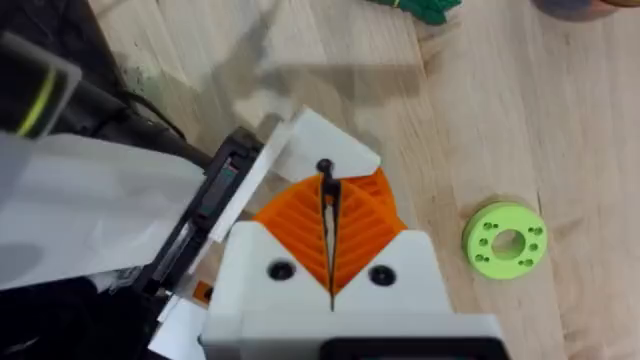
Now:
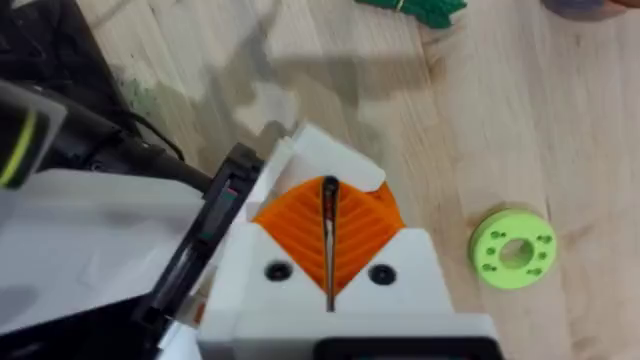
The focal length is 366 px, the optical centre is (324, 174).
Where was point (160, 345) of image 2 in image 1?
[159, 318]
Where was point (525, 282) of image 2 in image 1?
[517, 273]
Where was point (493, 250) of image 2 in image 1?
[486, 241]
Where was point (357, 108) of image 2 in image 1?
[354, 101]
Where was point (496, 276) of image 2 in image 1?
[488, 266]
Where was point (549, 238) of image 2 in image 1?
[540, 230]
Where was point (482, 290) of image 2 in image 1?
[475, 280]
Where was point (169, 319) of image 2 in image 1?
[169, 294]
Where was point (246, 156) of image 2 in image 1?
[246, 137]
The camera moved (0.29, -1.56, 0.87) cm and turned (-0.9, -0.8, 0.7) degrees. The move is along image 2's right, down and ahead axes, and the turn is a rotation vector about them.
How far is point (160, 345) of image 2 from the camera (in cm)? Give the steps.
Match in image 1: (159, 318)
Lens distortion: small
Without the rotation = (159, 318) rotated by (0.9, 0.8, -0.7) degrees = (168, 312)
Disparity in y = 312 - 345 = -33 px
Pixels from centre = 312 - 174 = 138 px
Depth = (focal length · move down - pixels from centre · move ahead) / disparity = (366 · (-1.56) - 138 · 0.87) / (-33) = (-570.96 - 120.06) / (-33) = -691.02 / (-33) = 20.9 cm
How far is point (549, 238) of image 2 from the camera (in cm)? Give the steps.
Match in image 1: (540, 230)
Lens distortion: small
Without the rotation = (540, 230) rotated by (0.9, 0.8, -0.7) degrees = (547, 222)
Disparity in y = 222 - 238 = -16 px
Pixels from centre = 222 - 174 = 48 px
Depth = (focal length · move down - pixels from centre · move ahead) / disparity = (366 · (-1.56) - 48 · 0.87) / (-16) = (-570.96 - 41.76) / (-16) = -612.72 / (-16) = 38.3 cm
